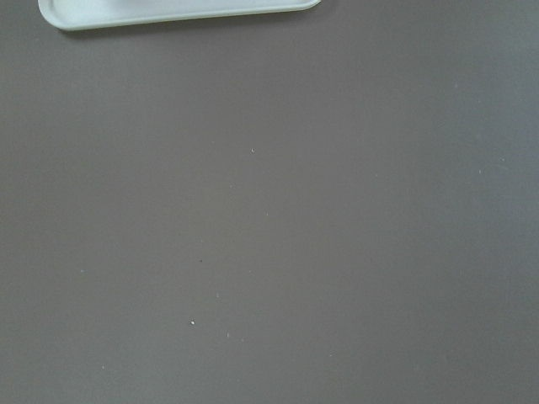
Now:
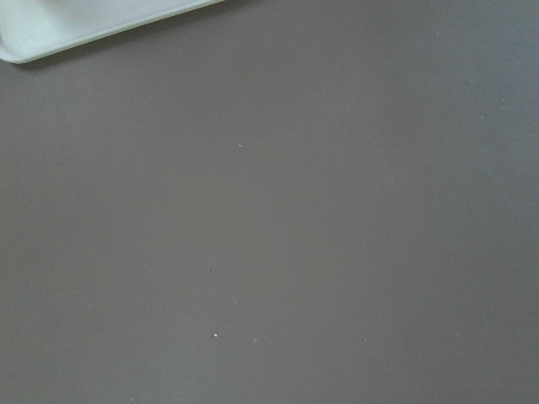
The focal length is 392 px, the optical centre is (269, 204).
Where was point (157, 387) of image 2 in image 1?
[127, 359]
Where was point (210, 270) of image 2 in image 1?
[201, 260]
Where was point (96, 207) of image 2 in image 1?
[107, 179]
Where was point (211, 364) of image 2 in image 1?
[183, 348]
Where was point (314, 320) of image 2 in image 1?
[287, 326]
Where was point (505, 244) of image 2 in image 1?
[478, 293]
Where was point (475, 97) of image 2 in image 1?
[478, 152]
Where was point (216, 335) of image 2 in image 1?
[193, 323]
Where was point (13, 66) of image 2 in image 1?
[57, 31]
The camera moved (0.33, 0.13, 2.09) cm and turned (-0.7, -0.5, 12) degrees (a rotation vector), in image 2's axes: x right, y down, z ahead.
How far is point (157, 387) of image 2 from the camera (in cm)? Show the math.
In image 1: (127, 359)
Lens distortion: small
Corrected for the turn = (127, 359) rotated by (0.7, 0.5, -12) degrees = (166, 379)
Disparity in x = 166 - 157 = 9 px, too small to triangulate
Depth by eye ~ 37.0 cm
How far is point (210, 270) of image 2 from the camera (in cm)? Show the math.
In image 1: (201, 260)
Lens distortion: small
Corrected for the turn = (201, 260) rotated by (0.7, 0.5, -12) degrees = (217, 268)
Disparity in x = 217 - 210 = 7 px, too small to triangulate
Depth by eye ~ 37.1 cm
